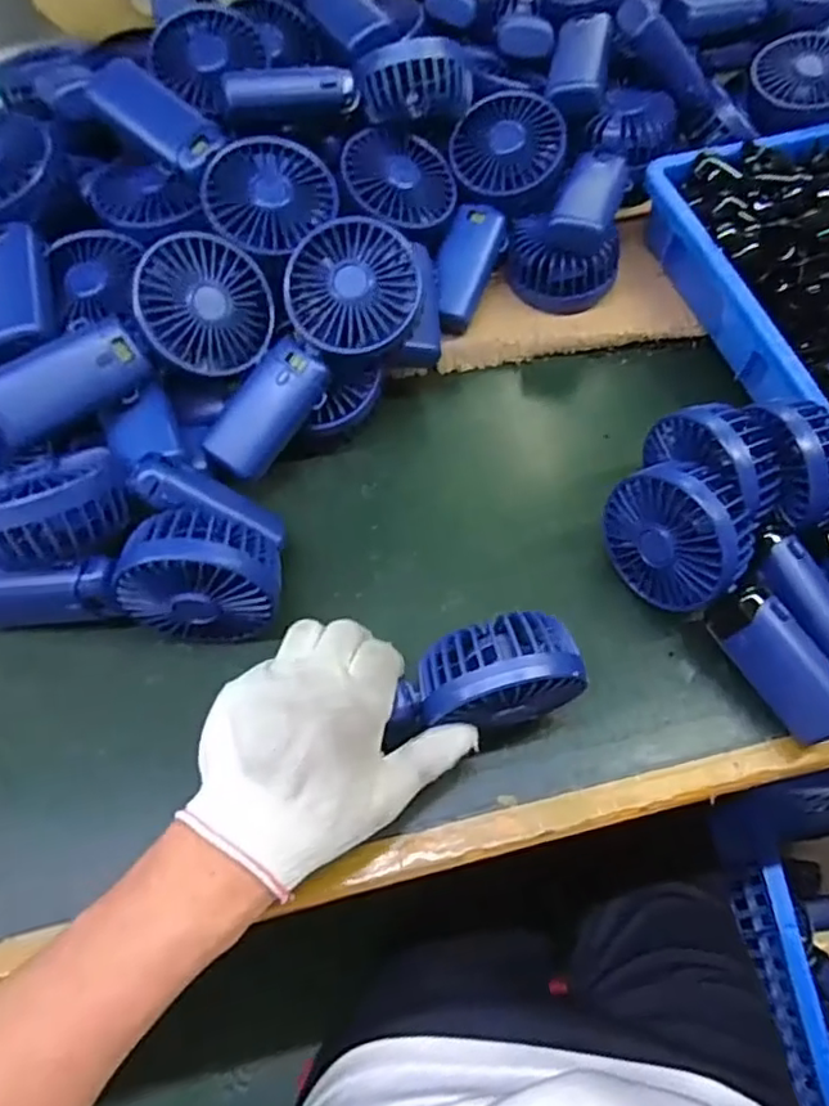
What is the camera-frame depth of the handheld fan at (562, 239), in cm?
56.4
